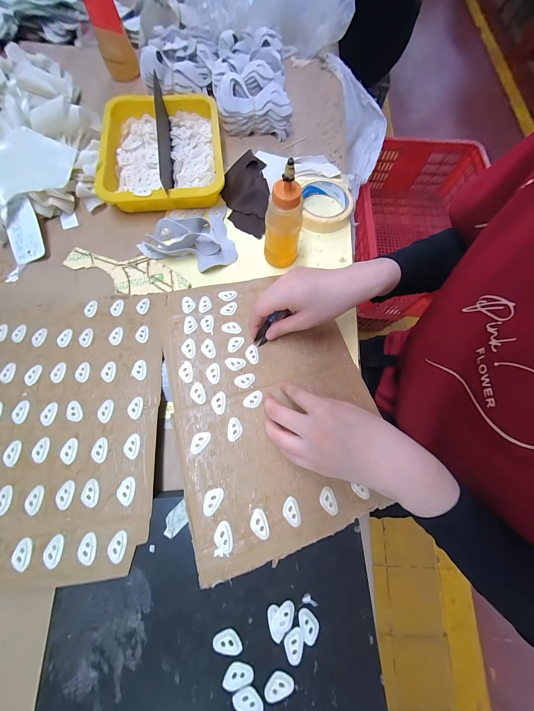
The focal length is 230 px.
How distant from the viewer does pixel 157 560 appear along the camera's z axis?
0.768 feet

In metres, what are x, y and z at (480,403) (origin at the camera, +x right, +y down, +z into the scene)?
(0.201, 0.046, 0.220)

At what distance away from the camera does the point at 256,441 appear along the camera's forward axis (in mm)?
265

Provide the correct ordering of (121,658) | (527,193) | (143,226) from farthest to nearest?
(143,226), (121,658), (527,193)

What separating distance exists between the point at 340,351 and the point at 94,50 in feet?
2.950

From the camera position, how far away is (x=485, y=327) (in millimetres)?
223

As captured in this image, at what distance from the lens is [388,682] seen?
748 millimetres

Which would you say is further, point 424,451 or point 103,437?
point 103,437

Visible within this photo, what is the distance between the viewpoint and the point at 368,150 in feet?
2.150

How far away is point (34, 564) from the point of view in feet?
0.745

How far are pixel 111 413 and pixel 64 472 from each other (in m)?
0.073

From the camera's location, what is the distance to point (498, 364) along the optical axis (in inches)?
8.08

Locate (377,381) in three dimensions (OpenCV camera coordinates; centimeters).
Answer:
(20.7, 4.8, 43.8)

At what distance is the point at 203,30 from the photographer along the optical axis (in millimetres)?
507

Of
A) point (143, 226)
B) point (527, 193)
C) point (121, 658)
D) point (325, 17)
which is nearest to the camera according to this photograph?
point (527, 193)

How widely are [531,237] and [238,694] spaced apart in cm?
45.9

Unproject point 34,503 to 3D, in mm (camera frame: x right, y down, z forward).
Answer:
(-242, 154, 243)

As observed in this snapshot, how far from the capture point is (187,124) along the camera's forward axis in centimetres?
43.5

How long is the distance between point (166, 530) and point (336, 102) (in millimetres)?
810

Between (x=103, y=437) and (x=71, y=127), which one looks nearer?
(x=103, y=437)

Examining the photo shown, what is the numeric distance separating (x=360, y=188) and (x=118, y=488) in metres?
0.904

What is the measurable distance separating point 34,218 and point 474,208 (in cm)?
61.3

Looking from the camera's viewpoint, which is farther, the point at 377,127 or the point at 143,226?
the point at 377,127
